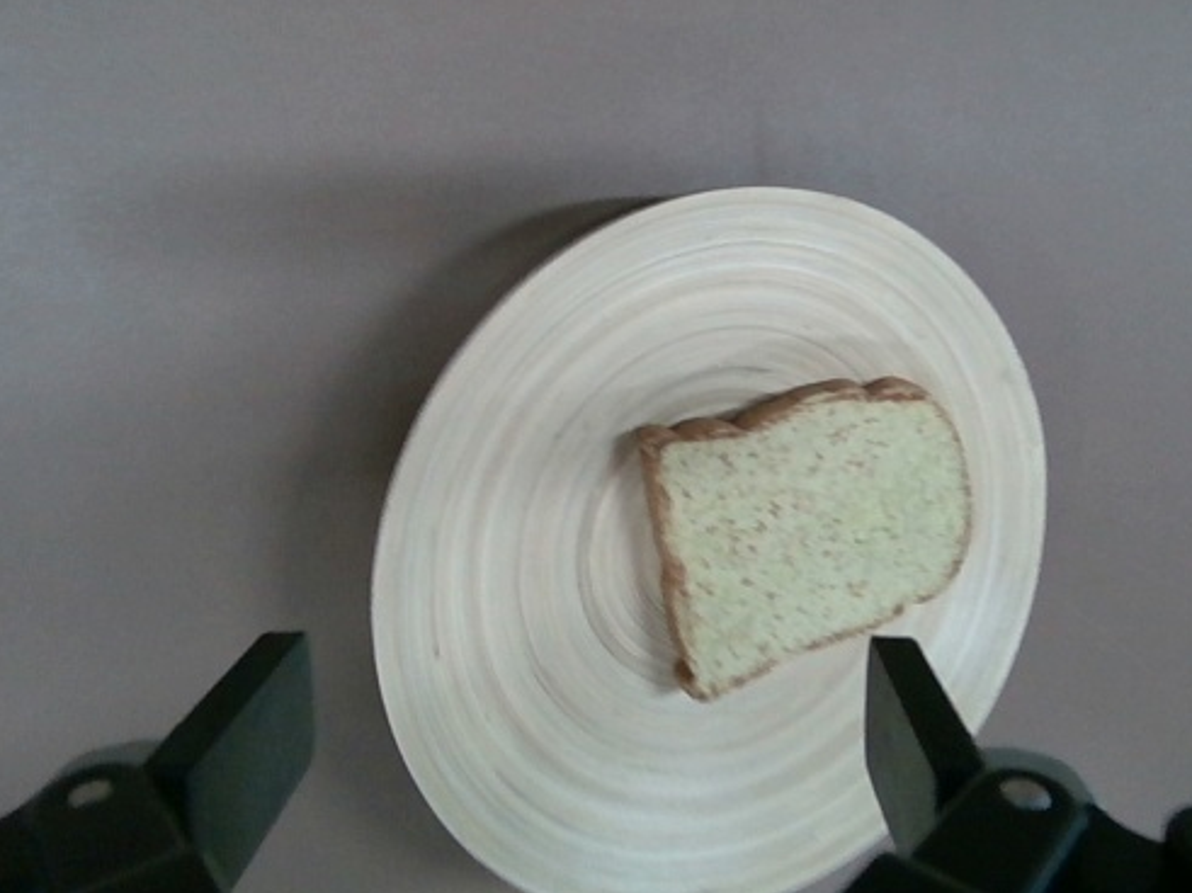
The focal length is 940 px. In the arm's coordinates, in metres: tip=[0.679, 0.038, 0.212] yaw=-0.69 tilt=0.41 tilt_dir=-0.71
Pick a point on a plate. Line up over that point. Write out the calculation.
Plate: at (552, 738)
Going straight down, the gripper lands at: (419, 476)
Error right in the picture ~ 0.051 m
Error up in the picture ~ -0.119 m
Picture right, in the arm's axes = (cos(yaw), sin(yaw)) = (cos(-0.69), sin(-0.69)) = (0.771, -0.637)
Picture up, in the arm's axes = (-sin(yaw), cos(yaw)) = (0.637, 0.771)
Move = error right * picture right + error up * picture up = 0.051 * (0.771, -0.637) + (-0.119) * (0.637, 0.771) = (-0.036, -0.124) m
New position = tip + move = (0.679, 0.038) + (-0.036, -0.124) = (0.643, -0.086) m
Length of the move = sqrt((-0.036)**2 + (-0.124)**2) = 0.129 m
Lined up before the move (within 0.02 m)? 0.129 >= 0.02, so no
